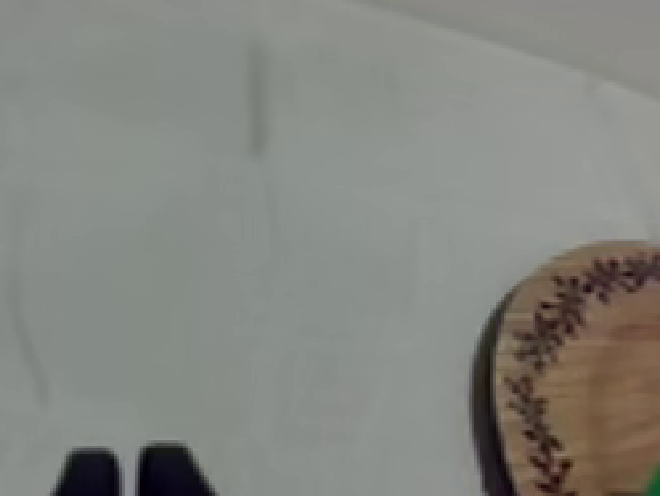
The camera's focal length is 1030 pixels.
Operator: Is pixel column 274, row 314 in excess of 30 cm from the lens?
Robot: Yes.
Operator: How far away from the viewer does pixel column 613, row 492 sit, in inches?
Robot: 15.8 in.
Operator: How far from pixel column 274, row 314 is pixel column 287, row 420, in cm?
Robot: 5.4 cm.
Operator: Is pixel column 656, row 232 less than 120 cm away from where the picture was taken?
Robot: Yes.
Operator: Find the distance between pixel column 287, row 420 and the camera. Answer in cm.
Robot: 37.8 cm.
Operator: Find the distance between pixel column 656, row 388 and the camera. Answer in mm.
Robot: 465 mm.
